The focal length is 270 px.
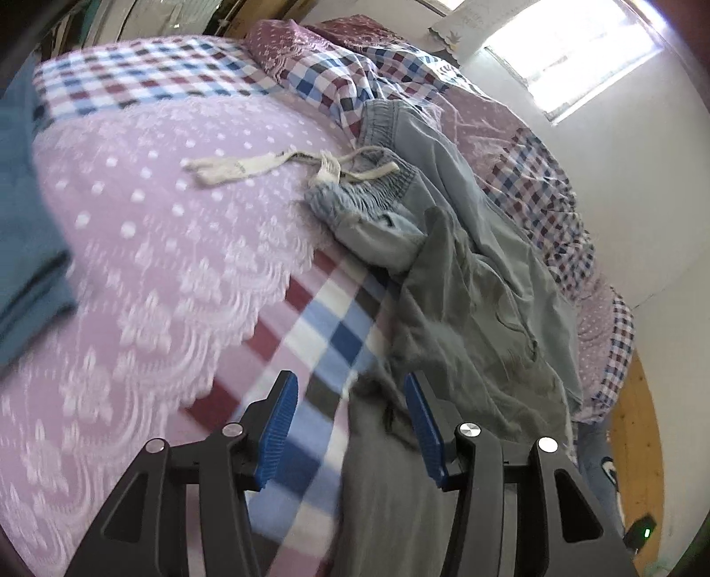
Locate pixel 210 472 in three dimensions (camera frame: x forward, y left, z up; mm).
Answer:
(55, 36, -43)

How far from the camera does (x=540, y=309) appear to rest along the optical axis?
545 mm

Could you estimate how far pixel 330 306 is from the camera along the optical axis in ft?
0.64

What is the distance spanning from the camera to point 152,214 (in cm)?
12.6

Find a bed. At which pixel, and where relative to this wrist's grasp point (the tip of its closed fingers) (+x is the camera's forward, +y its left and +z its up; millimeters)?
(147,209), offset (-6, 123, 95)

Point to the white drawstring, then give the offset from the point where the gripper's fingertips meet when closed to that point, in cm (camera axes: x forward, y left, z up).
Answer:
[266, 164], offset (9.6, 7.8, 17.1)

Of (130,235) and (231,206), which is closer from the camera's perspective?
(130,235)

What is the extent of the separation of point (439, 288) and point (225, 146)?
23.8 cm

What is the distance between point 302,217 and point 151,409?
0.19m

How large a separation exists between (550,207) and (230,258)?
80.2 centimetres

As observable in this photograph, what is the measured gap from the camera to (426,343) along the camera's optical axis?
0.625ft

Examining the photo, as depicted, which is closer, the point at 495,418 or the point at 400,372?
the point at 400,372

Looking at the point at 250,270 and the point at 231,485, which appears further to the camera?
the point at 250,270

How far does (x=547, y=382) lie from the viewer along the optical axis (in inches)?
15.86

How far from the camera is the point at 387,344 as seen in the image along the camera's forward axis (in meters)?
0.21

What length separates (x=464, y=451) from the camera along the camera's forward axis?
0.07m

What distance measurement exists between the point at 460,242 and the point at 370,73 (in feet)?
1.36

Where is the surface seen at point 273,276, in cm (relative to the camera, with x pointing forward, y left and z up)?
(17.5, 5.0, 2.1)

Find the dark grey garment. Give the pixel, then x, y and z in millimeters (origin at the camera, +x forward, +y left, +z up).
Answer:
[471, 320], at (289, -138, -14)

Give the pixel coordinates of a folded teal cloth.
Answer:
[22,222]

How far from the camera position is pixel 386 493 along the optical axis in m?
0.13
